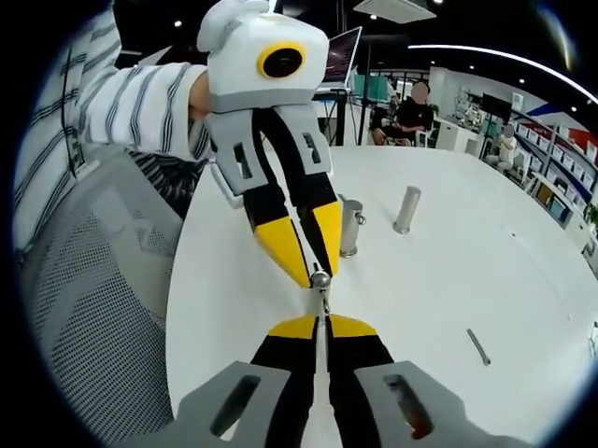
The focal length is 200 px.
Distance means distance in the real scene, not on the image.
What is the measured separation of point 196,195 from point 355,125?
200.0 centimetres

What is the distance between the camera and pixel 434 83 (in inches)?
142.92

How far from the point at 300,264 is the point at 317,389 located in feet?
0.340

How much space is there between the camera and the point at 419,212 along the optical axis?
29.9 centimetres

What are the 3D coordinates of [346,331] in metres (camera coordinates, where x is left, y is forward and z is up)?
(-0.017, 0.089, -0.052)

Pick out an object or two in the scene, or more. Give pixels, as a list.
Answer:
- short wire (477, 345)
- cotter pin (322, 291)

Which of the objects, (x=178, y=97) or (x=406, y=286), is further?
(x=406, y=286)

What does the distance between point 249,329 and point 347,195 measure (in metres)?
0.258

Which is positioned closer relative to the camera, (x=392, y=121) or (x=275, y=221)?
(x=275, y=221)

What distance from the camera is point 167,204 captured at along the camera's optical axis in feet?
0.850

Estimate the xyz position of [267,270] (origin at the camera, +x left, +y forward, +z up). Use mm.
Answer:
(48, 208, -46)

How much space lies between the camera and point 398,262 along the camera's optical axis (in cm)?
21.7

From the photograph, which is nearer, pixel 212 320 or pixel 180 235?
pixel 212 320

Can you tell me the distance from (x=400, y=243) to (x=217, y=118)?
245 mm

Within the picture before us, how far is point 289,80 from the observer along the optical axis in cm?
9.8

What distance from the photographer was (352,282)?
0.649ft

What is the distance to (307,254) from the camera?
0.229 metres

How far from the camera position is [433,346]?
134 millimetres
